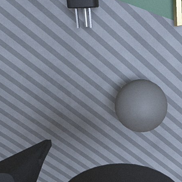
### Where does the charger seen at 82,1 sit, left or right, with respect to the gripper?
Left.

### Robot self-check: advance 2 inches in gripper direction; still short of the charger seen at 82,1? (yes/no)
Yes.

